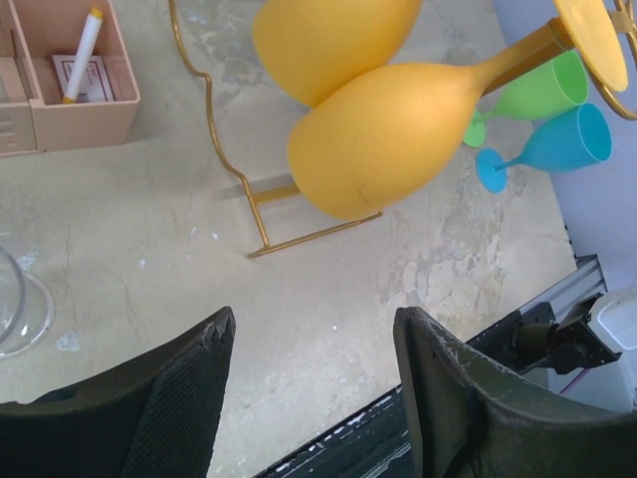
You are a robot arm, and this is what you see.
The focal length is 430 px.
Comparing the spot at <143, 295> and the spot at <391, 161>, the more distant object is the spot at <143, 295>.
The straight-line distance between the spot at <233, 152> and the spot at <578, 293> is 25 inches.
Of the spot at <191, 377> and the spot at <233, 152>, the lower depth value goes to the spot at <191, 377>.
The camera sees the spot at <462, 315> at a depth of 23 inches.
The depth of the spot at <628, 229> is 28 inches.
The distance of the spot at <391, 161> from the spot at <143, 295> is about 11 inches.
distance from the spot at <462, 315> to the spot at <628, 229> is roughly 15 inches
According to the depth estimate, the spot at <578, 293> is 29 inches from the camera.
